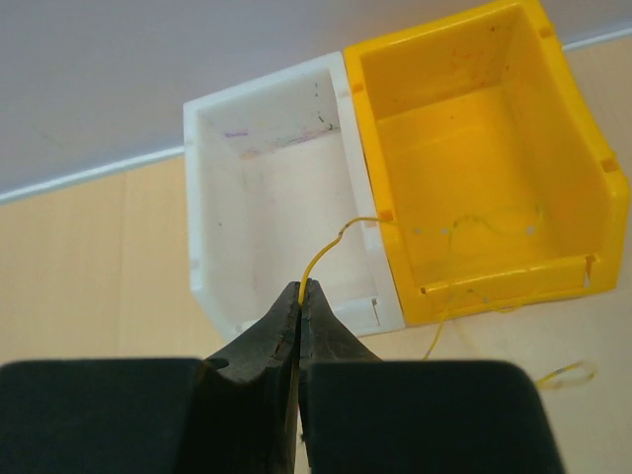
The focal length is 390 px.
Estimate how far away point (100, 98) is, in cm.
30.5
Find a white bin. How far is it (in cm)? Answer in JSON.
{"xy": [277, 178], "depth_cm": 33.2}
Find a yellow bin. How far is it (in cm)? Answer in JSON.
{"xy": [499, 180], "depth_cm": 28.2}
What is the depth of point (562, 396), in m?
0.237
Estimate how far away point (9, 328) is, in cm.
37.1
